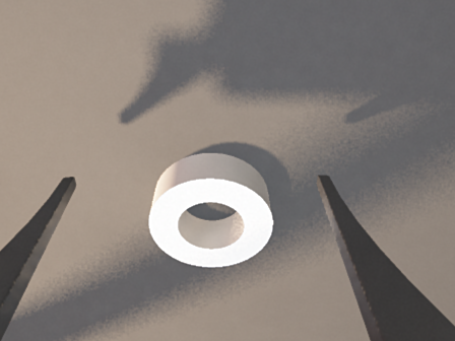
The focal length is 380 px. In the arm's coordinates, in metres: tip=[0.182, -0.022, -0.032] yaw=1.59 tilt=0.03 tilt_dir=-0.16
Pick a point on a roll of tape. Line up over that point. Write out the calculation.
Roll of tape: pixel (211, 234)
Going straight down, the gripper lands at: (199, 137)
Offset right in the picture ≈ 0.004 m
Offset up in the picture ≈ -0.053 m
Picture right, in the arm's axes = (cos(yaw), sin(yaw)) = (cos(1.59), sin(1.59)) = (-0.019, 1.000)
Picture up, in the arm's axes = (-sin(yaw), cos(yaw)) = (-1.000, -0.019)
Move = offset right × picture right + offset up × picture up = 0.004 × (-0.019, 1.000) + (-0.053) × (-1.000, -0.019) = (0.053, 0.005) m
Target = tip + move = (0.182, -0.022) + (0.053, 0.005) = (0.235, -0.017) m
Distance to move = √(0.053² + 0.005²) = 0.053 m
Lined up to begin with (within 0.02 m)? 0.053 ≥ 0.02, so no
